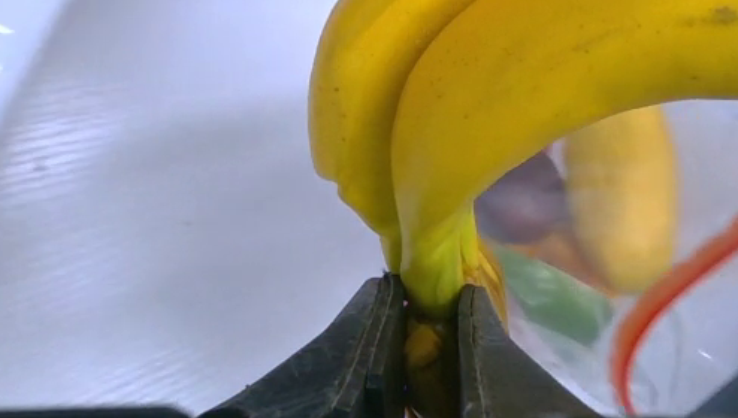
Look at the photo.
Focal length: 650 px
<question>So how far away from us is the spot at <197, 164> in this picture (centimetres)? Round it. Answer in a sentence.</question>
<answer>The spot at <197, 164> is at a depth of 35 cm.</answer>
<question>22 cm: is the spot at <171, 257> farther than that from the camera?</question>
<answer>Yes.</answer>
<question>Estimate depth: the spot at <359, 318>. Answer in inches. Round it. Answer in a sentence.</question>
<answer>The spot at <359, 318> appears at a camera distance of 5 in.</answer>
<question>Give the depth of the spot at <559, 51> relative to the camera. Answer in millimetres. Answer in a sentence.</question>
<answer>In camera coordinates, the spot at <559, 51> has a depth of 93 mm.</answer>
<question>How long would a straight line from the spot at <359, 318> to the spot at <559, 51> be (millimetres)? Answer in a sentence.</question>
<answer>The actual distance between the spot at <359, 318> and the spot at <559, 51> is close to 57 mm.</answer>
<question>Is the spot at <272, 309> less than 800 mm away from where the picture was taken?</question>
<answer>Yes.</answer>
